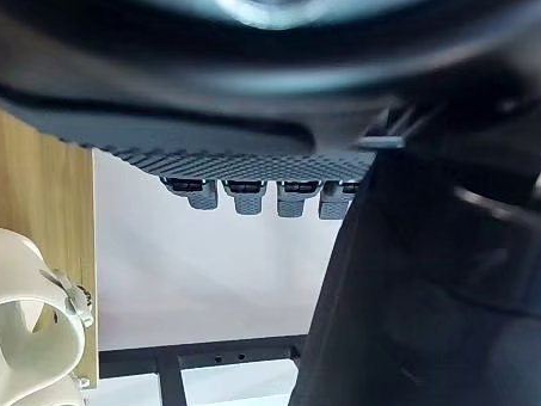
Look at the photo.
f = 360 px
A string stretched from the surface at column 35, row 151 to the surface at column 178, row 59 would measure 0.261 m.
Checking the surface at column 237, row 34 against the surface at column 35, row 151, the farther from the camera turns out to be the surface at column 35, row 151.
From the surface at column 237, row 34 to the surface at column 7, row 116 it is 0.261 m.
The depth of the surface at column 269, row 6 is 0.045 m.
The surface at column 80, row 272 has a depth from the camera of 0.299 m.
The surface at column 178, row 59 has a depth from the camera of 0.048 m.
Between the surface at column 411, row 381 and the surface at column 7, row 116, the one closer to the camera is the surface at column 411, row 381.
